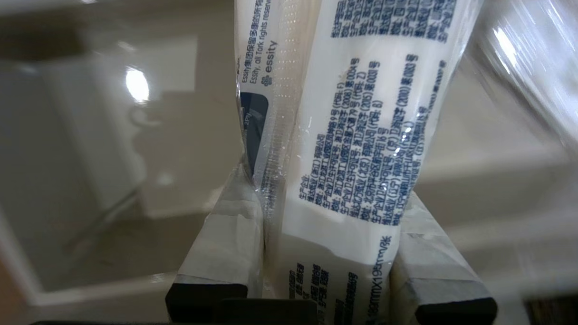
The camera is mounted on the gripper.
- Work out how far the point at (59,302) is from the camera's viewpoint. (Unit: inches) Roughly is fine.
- roughly 13 inches
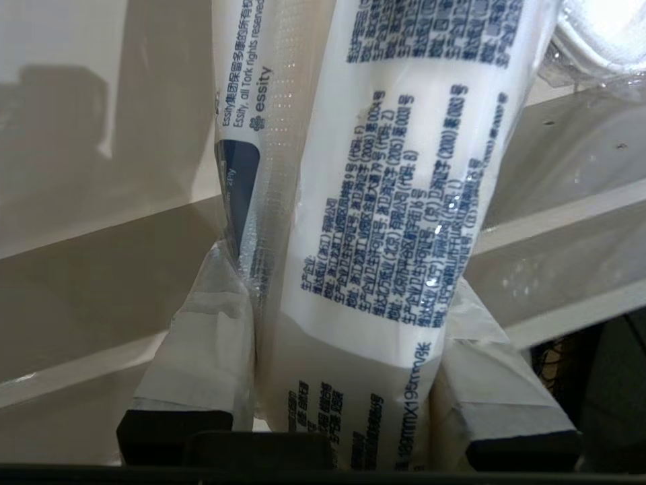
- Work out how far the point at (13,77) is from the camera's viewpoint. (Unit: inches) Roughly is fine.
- roughly 11 inches
